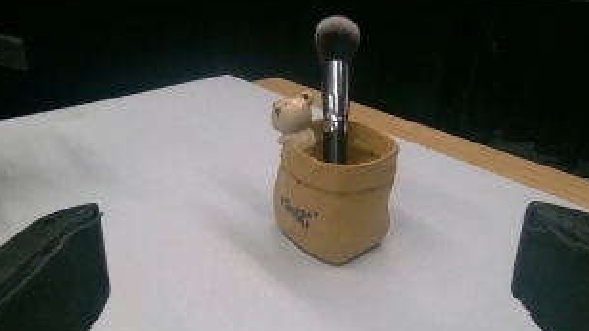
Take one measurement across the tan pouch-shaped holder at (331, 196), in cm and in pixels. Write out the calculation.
Physical size ≈ 7.6 cm
Edges: (276, 185), (389, 198)
Size in pixels = sqrt((389 - 276)^2 + (198 - 185)^2) = 114 px
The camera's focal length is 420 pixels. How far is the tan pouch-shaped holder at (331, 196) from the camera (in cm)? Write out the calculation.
Depth = focal length * physical size / size in pixels = 420 * 7.6 / 114 = 28.0 cm
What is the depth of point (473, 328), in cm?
23.8
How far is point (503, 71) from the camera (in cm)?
164.7
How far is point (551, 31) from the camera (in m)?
1.716
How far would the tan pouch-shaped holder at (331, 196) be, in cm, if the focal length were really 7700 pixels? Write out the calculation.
Depth = focal length * physical size / size in pixels = 7700 * 7.6 / 114 = 513.3 cm
